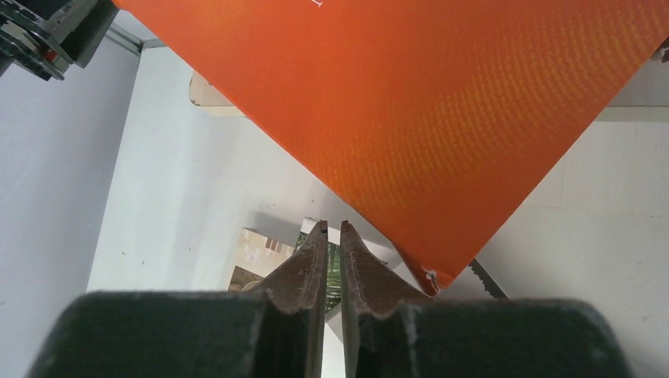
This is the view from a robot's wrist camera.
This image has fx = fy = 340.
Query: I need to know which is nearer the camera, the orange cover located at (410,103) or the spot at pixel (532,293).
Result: The orange cover located at (410,103).
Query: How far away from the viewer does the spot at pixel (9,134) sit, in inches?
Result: About 24.8 in.
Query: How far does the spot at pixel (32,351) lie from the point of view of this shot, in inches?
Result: About 27.5 in.
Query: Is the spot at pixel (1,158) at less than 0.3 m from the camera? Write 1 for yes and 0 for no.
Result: 0
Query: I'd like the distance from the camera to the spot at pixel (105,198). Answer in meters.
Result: About 0.800 m.
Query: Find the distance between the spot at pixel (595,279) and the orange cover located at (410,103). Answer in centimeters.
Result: About 41.9 cm.
